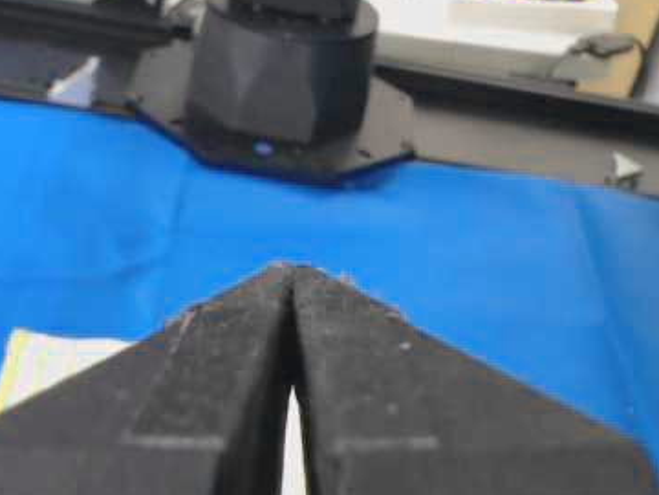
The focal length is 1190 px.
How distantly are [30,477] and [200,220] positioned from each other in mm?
669

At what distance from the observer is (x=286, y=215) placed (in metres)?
0.77

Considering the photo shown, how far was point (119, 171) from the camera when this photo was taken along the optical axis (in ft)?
2.58

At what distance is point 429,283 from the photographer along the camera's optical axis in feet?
2.40

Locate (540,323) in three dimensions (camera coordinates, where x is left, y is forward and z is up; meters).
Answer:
(-0.126, 0.714, -0.045)

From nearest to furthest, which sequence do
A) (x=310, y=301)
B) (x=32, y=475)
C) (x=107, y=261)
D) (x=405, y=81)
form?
(x=32, y=475)
(x=310, y=301)
(x=107, y=261)
(x=405, y=81)

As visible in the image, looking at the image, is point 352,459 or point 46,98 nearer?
point 352,459

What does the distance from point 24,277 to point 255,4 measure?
0.24m

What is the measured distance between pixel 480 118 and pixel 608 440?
2.955 feet

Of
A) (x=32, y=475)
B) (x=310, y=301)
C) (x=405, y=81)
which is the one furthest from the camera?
(x=405, y=81)

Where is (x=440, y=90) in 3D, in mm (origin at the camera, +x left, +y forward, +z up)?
(-93, 1001, 131)

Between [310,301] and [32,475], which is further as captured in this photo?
[310,301]

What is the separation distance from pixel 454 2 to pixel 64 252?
586 mm

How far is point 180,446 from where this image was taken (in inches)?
3.45

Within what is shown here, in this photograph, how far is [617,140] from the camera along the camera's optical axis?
98.9 centimetres

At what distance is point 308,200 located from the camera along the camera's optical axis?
79.6 cm

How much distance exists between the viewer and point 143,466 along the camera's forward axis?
84 mm

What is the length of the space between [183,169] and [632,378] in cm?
32.3

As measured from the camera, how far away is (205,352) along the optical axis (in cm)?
11.3

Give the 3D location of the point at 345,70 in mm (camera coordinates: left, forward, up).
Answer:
(-10, 805, 119)

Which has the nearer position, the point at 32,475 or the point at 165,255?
the point at 32,475

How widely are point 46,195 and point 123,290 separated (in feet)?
0.37

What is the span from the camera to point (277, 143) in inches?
32.09
